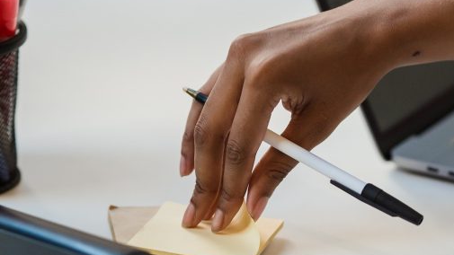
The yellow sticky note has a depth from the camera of 95 cm.
